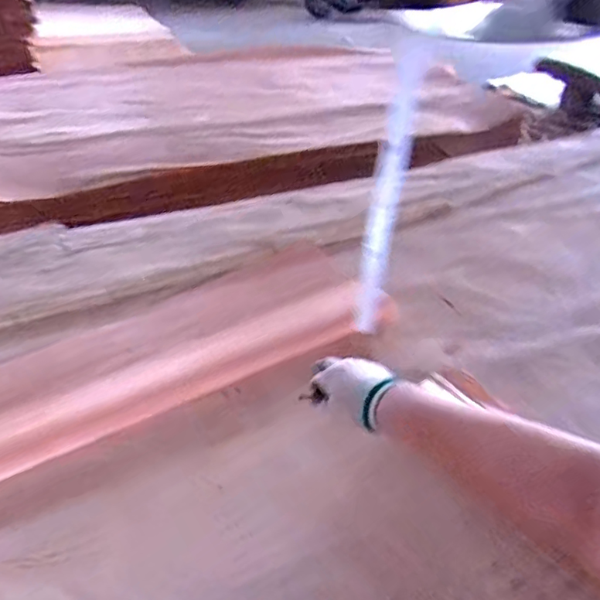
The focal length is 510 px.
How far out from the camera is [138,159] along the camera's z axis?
2.225 metres

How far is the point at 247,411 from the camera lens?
0.735 metres

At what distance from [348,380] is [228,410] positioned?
217mm

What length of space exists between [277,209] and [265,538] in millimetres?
889

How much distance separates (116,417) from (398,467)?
0.409 metres

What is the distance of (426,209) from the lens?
135.0 centimetres

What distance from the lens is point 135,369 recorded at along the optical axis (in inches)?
32.84

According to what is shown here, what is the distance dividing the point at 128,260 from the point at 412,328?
567 mm

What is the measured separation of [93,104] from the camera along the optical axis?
7.786ft

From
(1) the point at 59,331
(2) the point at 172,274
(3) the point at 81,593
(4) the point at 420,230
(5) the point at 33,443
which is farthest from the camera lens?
(4) the point at 420,230

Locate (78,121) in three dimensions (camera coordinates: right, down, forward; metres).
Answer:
(-1.006, -0.813, 2.319)

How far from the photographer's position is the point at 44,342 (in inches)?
32.94

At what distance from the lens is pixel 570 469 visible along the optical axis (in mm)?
415

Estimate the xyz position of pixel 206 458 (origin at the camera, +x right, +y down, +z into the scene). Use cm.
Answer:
(-12.2, 20.9, 67.0)

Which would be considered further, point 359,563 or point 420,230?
point 420,230

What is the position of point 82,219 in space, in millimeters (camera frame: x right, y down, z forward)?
(-704, -259, 1651)

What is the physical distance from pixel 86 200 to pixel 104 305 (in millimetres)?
866

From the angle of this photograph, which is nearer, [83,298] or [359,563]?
[359,563]

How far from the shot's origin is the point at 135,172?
2.160 metres

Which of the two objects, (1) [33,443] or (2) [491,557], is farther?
(1) [33,443]

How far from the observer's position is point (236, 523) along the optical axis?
0.601 m

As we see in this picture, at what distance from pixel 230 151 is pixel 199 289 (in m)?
1.247

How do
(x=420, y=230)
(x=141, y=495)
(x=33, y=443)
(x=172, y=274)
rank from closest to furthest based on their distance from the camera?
1. (x=141, y=495)
2. (x=33, y=443)
3. (x=172, y=274)
4. (x=420, y=230)
